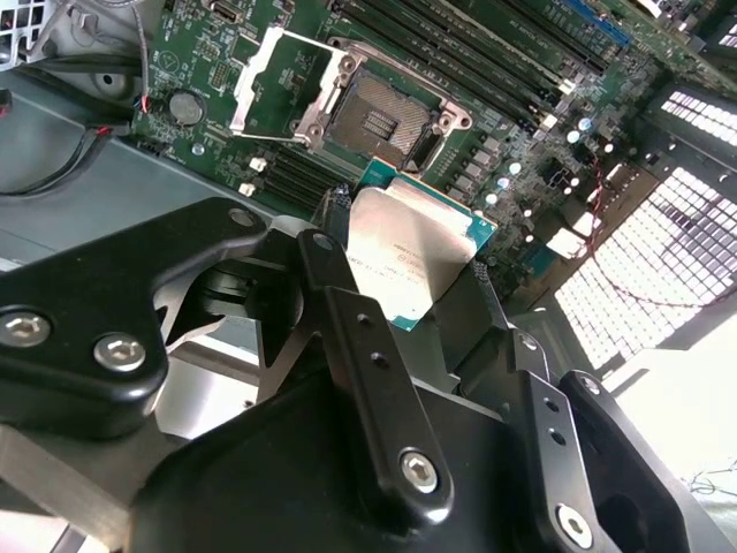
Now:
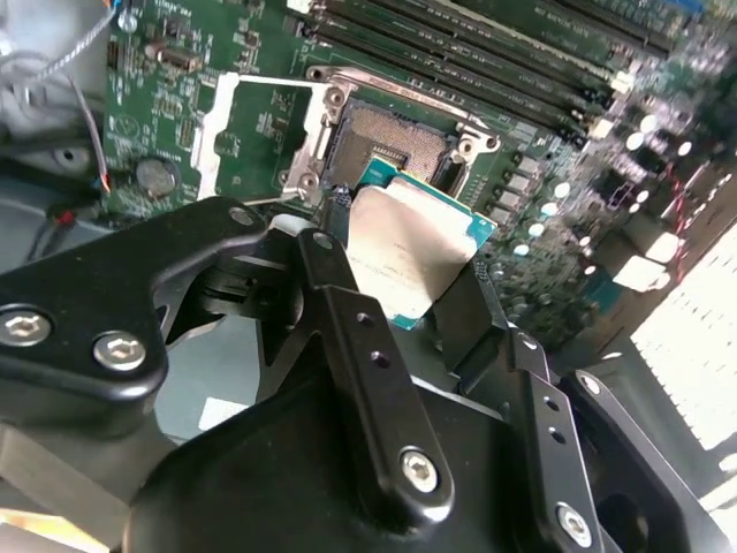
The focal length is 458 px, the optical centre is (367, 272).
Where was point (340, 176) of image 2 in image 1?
[341, 131]
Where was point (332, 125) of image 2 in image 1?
[341, 87]
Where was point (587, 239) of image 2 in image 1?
[530, 212]
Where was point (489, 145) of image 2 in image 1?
[463, 124]
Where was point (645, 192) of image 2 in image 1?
[576, 179]
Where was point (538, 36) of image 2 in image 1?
[510, 42]
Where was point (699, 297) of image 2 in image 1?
[607, 263]
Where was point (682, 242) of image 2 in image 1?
[599, 222]
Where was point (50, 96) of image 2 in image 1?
[101, 24]
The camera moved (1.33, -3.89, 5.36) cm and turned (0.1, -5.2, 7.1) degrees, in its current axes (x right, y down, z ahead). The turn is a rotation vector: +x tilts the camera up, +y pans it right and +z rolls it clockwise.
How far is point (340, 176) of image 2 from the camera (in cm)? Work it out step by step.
In image 1: (341, 131)
Lens distortion: small
Corrected for the turn = (341, 131) rotated by (-0.1, 5.2, -7.1) degrees = (365, 134)
Disparity in y = 134 - 176 = -42 px
Pixels from centre = 134 - 272 = -138 px
Depth = (focal length * move down - pixels from centre * move ahead) / disparity = (458 * (-3.89) - (-138) * 5.36) / (-42) = (-1781.62 - (-739.68)) / (-42) = -1041.94 / (-42) = 24.8 cm
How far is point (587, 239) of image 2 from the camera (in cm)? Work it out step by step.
In image 1: (530, 212)
Lens distortion: small
Corrected for the turn = (530, 212) rotated by (-0.1, 5.2, -7.1) degrees = (569, 188)
Disparity in y = 188 - 239 = -51 px
Pixels from centre = 188 - 272 = -84 px
Depth = (focal length * move down - pixels from centre * move ahead) / disparity = (458 * (-3.89) - (-84) * 5.36) / (-51) = (-1781.62 - (-450.24)) / (-51) = -1331.38 / (-51) = 26.1 cm
